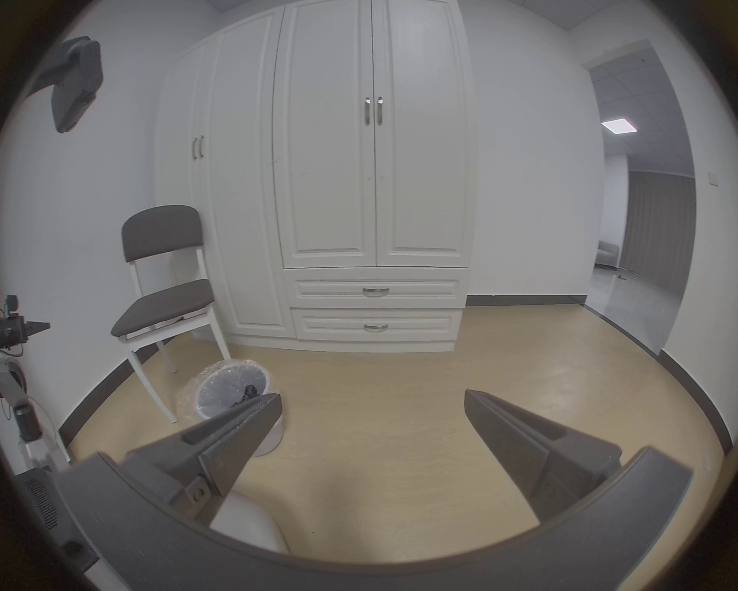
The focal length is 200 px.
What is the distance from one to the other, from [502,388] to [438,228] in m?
0.726

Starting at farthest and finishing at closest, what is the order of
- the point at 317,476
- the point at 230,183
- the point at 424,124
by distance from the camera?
the point at 230,183
the point at 424,124
the point at 317,476

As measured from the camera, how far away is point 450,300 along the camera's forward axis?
836 millimetres

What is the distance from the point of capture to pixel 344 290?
2.759ft

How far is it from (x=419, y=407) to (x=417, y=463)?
0.725ft

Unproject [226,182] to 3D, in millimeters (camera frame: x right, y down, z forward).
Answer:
(-612, -490, 676)

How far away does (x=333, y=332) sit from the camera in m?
0.944

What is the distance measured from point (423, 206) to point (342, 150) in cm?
36.8

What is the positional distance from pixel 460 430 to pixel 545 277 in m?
1.522

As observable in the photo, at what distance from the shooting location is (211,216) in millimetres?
735

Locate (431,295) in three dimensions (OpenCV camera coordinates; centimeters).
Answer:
(26.9, 0.0, 83.1)

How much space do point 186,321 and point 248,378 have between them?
0.947ft

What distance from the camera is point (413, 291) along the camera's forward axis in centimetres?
82.7

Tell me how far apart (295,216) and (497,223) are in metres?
1.295

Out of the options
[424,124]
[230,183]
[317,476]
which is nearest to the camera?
[317,476]

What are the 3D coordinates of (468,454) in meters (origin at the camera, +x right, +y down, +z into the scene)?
(0.315, 0.498, 0.483)

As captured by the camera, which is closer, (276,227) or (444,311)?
(276,227)

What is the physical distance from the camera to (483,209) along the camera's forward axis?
1.178 meters

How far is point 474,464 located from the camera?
44.8cm

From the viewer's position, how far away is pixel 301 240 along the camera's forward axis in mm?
777

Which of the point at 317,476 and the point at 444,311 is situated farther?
the point at 444,311

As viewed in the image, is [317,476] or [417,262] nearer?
[317,476]

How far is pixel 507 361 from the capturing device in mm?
864
